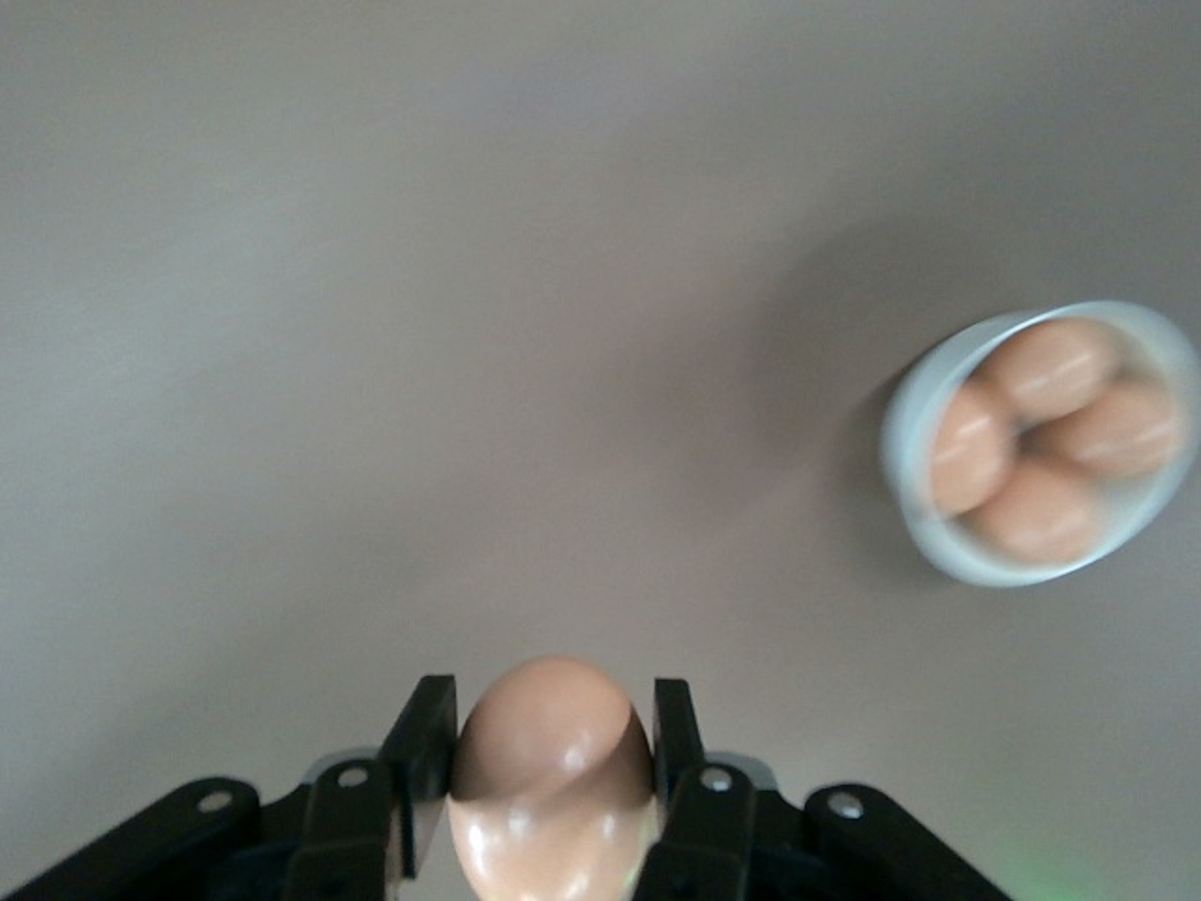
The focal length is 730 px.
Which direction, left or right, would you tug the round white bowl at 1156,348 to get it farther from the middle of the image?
right

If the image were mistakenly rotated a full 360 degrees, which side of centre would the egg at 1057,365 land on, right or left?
right

